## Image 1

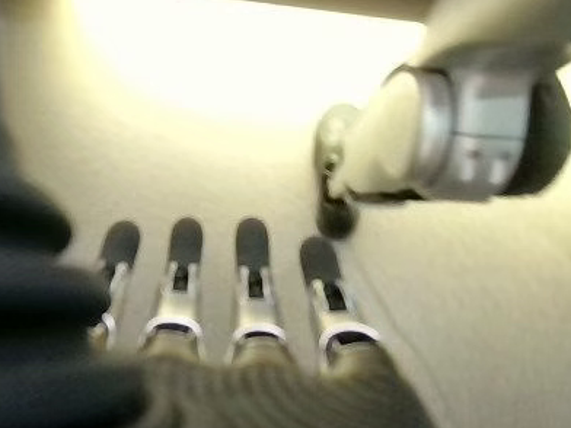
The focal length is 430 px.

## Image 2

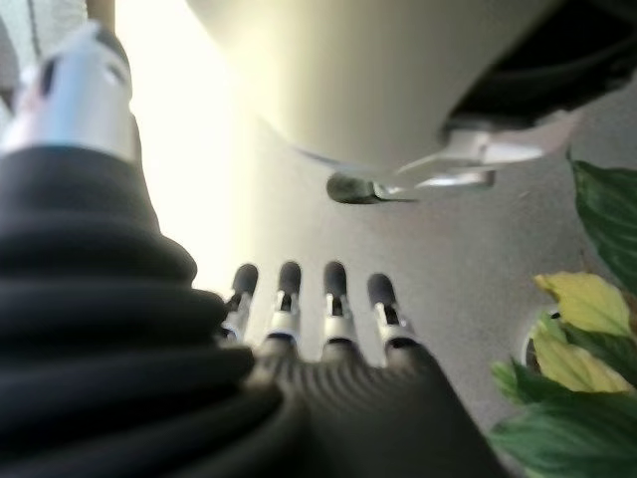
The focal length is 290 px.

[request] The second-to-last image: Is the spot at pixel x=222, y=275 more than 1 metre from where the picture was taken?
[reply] Nope.
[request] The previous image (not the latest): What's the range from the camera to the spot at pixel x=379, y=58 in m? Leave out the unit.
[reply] 0.57
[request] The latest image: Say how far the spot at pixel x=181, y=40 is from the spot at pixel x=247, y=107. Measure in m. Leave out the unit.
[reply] 0.19
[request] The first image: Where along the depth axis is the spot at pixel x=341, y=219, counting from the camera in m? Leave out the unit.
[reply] 0.56
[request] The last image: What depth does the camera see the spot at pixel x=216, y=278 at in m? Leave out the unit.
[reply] 0.65
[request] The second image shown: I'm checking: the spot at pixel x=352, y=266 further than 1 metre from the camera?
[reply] Nope.
